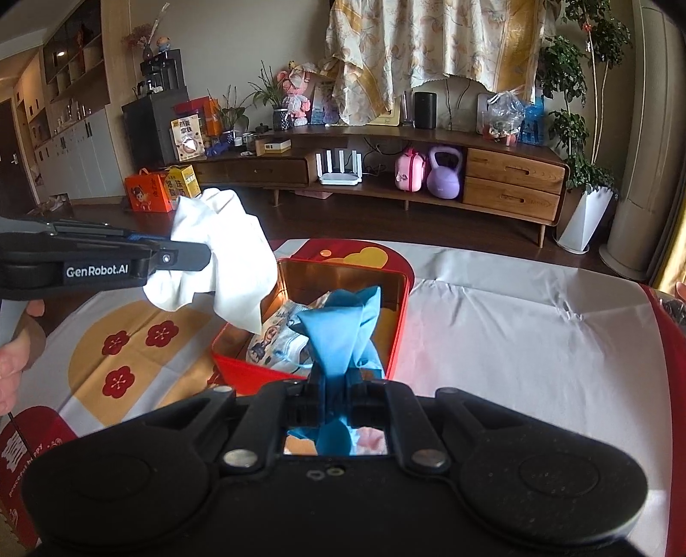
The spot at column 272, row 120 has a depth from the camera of 1.85 m.
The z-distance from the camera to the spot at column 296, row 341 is 0.34 m.
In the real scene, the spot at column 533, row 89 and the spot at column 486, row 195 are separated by 0.63 m, point to point.
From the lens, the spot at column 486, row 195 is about 1.40 m away.
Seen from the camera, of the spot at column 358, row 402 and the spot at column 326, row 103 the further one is the spot at column 326, row 103.
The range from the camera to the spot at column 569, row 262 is 1.32 m.
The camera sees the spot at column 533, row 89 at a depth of 1.08 m.
